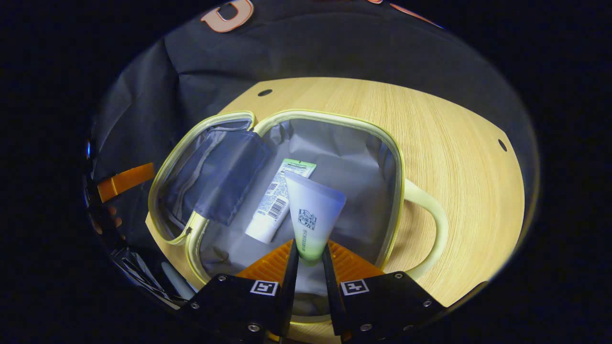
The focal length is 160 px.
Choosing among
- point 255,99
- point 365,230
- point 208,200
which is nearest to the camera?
point 208,200

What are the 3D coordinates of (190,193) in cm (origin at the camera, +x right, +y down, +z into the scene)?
(-21.5, 3.6, 21.6)

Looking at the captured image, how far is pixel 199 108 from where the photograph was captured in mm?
551

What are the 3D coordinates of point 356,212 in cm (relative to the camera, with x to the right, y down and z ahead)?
(6.5, 5.5, 19.4)

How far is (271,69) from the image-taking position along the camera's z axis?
44.0 centimetres

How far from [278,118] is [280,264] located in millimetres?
224

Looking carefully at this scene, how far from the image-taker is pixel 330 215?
8.8 cm

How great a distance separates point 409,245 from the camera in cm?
16.1

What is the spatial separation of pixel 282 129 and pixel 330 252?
0.709 feet

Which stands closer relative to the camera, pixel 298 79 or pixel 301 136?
pixel 301 136

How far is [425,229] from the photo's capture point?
16.5 centimetres

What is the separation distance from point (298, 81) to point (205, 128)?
0.370m

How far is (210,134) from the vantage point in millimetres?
280

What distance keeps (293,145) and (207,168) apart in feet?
0.554

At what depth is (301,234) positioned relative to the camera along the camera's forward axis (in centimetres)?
10.6

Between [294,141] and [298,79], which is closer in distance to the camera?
[294,141]

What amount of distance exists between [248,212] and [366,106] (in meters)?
0.355

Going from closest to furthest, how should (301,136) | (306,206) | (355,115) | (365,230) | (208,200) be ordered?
(306,206) → (208,200) → (365,230) → (301,136) → (355,115)

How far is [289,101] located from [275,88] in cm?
14.9

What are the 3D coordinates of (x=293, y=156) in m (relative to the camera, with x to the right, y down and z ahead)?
(-0.025, -0.038, 0.255)

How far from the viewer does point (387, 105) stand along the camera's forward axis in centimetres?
30.6

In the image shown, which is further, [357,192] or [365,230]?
[357,192]

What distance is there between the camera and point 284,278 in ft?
0.244
